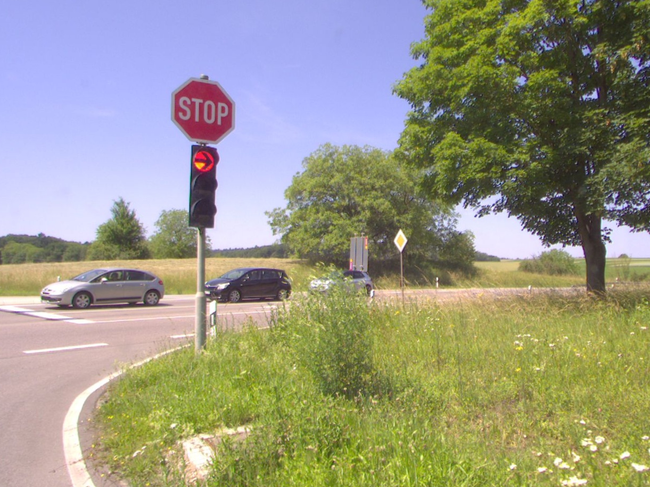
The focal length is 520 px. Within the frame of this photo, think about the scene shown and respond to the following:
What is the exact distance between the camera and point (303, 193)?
186ft

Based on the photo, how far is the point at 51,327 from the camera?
14.3 metres

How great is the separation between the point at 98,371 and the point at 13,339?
483cm

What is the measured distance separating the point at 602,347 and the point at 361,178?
43114 millimetres

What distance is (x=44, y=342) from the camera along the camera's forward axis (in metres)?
11.7

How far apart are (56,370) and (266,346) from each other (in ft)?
11.4

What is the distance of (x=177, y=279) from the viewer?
3642 cm

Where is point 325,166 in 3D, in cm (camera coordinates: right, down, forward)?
(21, -719, 5162)

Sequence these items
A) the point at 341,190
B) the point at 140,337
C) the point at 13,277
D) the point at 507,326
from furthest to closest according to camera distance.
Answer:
the point at 341,190, the point at 13,277, the point at 140,337, the point at 507,326

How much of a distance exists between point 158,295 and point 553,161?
1608 centimetres

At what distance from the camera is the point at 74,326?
14.6m

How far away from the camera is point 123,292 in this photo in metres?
21.0

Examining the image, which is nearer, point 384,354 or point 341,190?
point 384,354

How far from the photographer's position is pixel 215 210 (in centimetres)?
776

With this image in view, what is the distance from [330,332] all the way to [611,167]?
9.20 metres

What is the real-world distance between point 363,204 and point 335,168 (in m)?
6.22

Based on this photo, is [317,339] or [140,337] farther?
[140,337]

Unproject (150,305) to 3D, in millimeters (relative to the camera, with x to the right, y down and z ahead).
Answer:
(-6773, 2396, 21445)

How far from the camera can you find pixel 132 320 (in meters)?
16.2

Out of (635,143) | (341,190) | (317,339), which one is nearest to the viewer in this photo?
(317,339)

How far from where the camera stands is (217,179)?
7.71 metres

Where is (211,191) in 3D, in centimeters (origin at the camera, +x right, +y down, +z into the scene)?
(-160, -71, 779)
